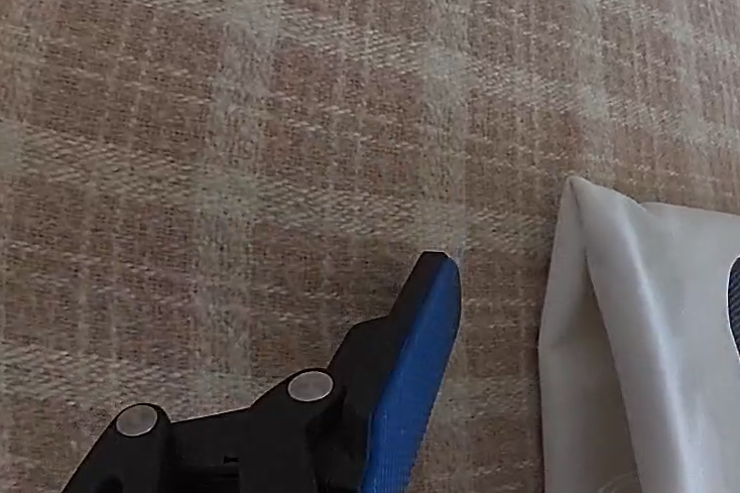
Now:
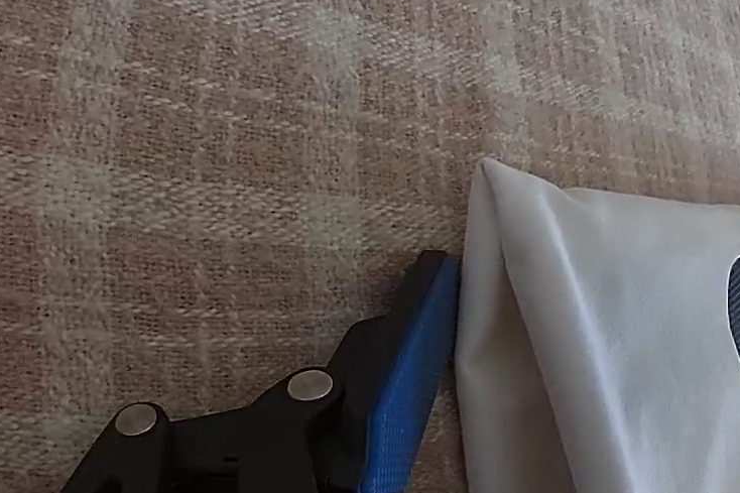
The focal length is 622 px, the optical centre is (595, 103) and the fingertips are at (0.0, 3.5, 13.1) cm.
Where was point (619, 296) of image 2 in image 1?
[683, 298]
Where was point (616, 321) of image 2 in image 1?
[679, 319]
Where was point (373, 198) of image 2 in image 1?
[477, 206]
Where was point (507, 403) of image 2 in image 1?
[583, 383]
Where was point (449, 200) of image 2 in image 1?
[542, 210]
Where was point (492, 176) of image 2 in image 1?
[578, 191]
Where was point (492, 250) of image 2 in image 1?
[576, 253]
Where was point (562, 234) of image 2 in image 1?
[636, 241]
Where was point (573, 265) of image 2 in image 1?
[644, 268]
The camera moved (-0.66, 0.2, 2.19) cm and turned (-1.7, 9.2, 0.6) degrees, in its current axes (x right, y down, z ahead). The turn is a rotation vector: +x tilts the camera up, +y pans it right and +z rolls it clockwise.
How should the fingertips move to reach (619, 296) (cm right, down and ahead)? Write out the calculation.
Match in image 1: (683, 298)
Lens distortion: too large to triangulate
Depth: about 12.9 cm
Right of the camera = (x - centre x) * depth / focal length = (619 - 595) * 12.9 / 622 = 0.5 cm
Down from the camera = (y - centre y) * depth / focal length = (296 - 103) * 12.9 / 622 = 4.0 cm
From the fingertips = (right, down, depth) - fingertips = (0.5, 4.0, 12.9) - (0.0, 3.5, 13.1) = (0.5, 0.5, -0.2) cm
Between the fingers? yes
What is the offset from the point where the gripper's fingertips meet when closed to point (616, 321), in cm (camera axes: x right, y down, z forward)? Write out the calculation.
Match in image 1: (679, 319)
Lens distortion: too large to triangulate
Depth: about 12.5 cm
Right of the camera: about 0.4 cm
Down from the camera: about 4.6 cm
From the fingertips = (right, down, depth) - fingertips = (0.4, 4.6, 12.5) - (0.0, 3.5, 13.1) = (0.4, 1.1, -0.6) cm
Between the fingers? yes
